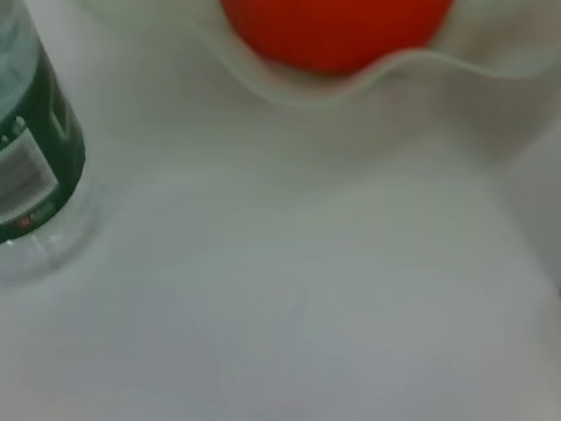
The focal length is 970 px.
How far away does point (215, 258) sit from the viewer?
1.054 ft

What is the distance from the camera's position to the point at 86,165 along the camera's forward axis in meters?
0.308

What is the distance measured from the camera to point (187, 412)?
0.298m

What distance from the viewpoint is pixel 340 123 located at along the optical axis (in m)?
0.343

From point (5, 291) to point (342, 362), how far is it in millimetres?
112

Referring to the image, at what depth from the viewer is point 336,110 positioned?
0.346 metres

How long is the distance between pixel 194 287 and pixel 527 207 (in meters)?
0.113

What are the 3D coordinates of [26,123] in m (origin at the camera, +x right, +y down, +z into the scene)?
(-0.068, -0.024, 0.263)

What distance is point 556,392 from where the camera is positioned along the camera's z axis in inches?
11.56

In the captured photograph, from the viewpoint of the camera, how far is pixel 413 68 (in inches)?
13.89

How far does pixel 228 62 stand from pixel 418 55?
5.6 centimetres

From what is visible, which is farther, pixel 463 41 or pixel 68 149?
pixel 463 41

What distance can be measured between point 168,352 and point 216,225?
4.6 cm

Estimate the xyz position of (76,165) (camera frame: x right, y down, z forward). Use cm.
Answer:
(-6.2, -1.4, 29.6)

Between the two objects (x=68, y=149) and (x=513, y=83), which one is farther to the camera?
(x=513, y=83)

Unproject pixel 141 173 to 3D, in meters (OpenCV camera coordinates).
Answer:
(-0.048, -0.013, 0.339)

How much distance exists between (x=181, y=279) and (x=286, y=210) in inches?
1.65

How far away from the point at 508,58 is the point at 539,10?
0.095 ft

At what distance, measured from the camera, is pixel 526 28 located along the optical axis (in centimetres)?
32.6

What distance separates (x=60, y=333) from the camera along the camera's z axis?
0.313m

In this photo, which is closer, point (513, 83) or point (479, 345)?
point (479, 345)
